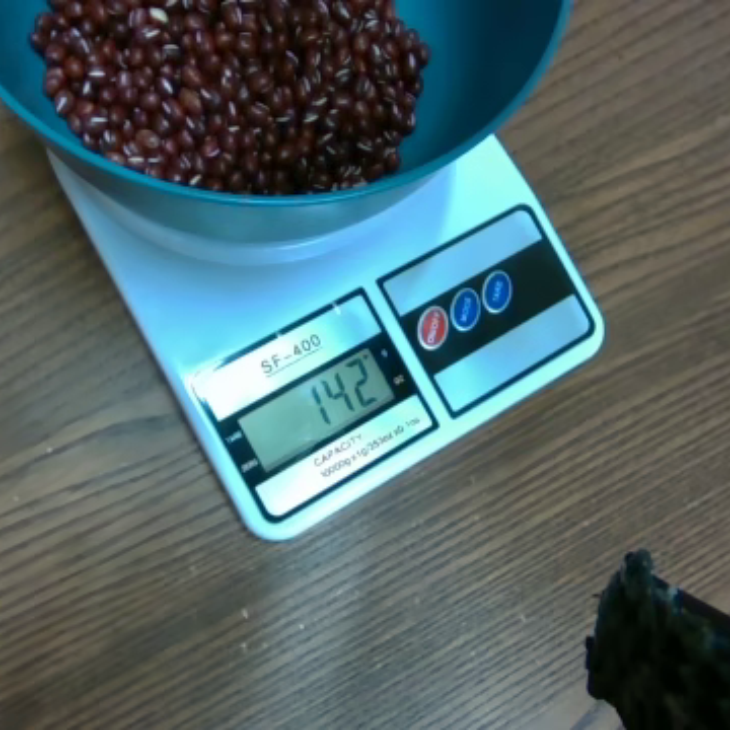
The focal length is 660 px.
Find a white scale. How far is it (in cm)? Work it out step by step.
Location: (355, 341)
Endpoints: (157, 356), (512, 163)
Size in pixels = sqrt((512 - 157)^2 + (356 - 163)^2) = 404 px
Real size ≈ 14.9 cm
Distance from the camera = focal length * real size / size in pixels = 660 * 14.9 / 404 = 24.3 cm
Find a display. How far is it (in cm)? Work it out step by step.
Location: (341, 394)
Endpoints: (252, 445), (380, 372)
Size in pixels = sqrt((380 - 252)^2 + (445 - 372)^2) = 147 px
Real size ≈ 5.1 cm
Distance from the camera = focal length * real size / size in pixels = 660 * 5.1 / 147 = 22.9 cm
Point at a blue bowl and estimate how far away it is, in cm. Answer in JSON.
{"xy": [489, 37], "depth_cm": 20.4}
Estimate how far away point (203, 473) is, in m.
0.232
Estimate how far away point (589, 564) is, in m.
0.240
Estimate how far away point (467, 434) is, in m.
0.246
